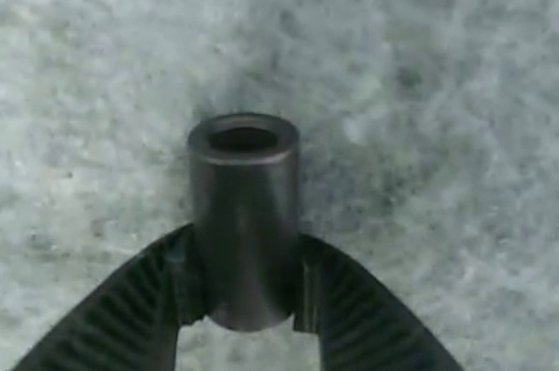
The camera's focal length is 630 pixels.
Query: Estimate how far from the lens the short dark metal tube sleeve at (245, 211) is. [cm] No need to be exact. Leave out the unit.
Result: 10
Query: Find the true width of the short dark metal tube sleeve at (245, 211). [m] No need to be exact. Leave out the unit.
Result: 0.02
